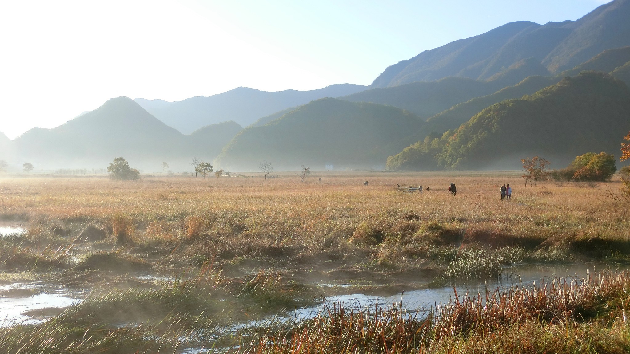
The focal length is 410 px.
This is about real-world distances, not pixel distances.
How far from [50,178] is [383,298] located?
8771 centimetres

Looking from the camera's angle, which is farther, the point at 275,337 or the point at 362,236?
the point at 362,236

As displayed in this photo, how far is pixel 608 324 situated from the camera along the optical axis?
22.6ft

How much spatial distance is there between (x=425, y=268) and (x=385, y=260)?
1.17 m

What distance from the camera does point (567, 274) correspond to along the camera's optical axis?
1190 centimetres

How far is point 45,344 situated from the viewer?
5.46 meters

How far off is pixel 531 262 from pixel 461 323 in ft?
27.1

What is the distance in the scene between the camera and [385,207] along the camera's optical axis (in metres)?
23.8

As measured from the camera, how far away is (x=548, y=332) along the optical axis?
19.1 feet

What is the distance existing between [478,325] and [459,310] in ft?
1.29

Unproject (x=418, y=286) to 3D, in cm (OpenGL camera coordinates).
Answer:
(271, -288, -1062)

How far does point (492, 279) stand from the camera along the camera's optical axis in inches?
445

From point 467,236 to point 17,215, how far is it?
21796 mm

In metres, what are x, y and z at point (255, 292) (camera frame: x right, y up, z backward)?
(-1.30, -2.52, -8.82)

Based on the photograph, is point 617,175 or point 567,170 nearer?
point 567,170

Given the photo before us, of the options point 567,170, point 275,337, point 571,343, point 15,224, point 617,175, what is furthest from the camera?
point 617,175

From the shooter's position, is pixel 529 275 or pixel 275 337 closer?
pixel 275 337

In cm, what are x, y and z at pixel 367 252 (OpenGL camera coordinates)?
(174, -250, -1349)

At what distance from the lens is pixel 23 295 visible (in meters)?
8.70

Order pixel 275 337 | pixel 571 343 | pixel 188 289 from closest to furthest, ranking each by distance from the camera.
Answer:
pixel 571 343 < pixel 275 337 < pixel 188 289

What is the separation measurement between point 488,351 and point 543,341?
86 cm

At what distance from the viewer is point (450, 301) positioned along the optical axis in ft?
23.9

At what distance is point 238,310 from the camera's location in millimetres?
7973
